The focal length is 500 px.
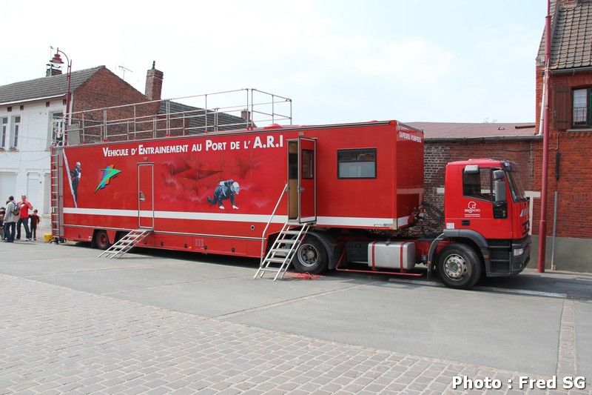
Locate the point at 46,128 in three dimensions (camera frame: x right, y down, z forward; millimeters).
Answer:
(-13048, -3596, 26250)

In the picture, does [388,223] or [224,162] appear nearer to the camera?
[388,223]

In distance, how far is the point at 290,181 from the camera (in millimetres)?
12211

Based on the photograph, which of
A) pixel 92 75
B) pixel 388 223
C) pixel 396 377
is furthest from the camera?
pixel 92 75

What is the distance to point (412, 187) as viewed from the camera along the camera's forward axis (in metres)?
11.9

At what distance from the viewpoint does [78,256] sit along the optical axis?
1480 cm

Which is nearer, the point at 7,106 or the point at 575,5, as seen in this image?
the point at 575,5

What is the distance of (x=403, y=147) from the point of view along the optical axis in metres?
11.3

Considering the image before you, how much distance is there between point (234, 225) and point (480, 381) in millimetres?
8954

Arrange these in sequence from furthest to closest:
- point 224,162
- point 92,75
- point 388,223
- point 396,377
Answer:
point 92,75, point 224,162, point 388,223, point 396,377

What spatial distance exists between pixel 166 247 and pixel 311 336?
9.13 meters

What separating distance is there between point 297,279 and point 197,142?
500 cm

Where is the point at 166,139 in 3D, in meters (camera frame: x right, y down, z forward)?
(-3.77, -1.67, 14.57)

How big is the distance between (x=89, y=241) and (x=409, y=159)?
1113cm

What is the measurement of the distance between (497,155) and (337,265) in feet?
20.6

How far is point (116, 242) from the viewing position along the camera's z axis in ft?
50.8

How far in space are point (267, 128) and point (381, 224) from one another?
381cm

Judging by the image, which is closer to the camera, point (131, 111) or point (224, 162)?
point (224, 162)

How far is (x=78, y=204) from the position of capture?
1717cm

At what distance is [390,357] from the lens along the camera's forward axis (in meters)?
5.56

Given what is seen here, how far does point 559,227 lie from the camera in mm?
14078

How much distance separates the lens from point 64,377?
4.85 meters

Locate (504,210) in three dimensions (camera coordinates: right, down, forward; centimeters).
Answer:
(408, 25, 984)
